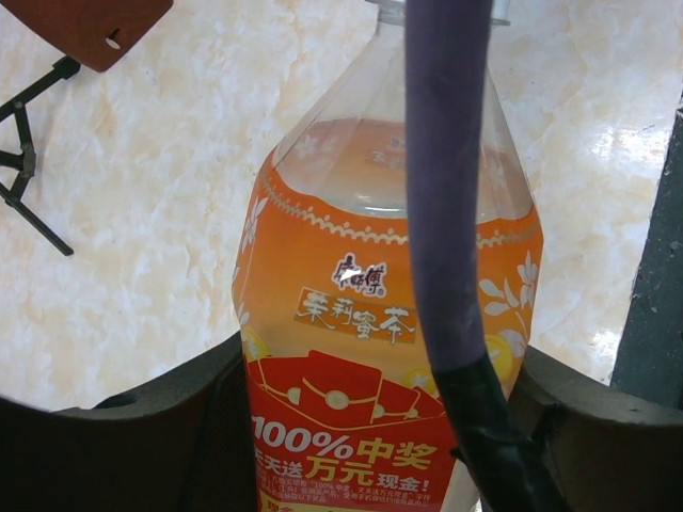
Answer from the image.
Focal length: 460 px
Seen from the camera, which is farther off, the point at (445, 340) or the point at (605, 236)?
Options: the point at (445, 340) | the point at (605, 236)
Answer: the point at (605, 236)
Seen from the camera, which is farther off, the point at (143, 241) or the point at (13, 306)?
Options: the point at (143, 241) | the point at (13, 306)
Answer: the point at (13, 306)
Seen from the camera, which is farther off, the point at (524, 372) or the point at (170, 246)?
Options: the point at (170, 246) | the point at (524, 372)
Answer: the point at (170, 246)
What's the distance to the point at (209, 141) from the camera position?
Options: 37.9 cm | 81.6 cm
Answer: 37.9 cm
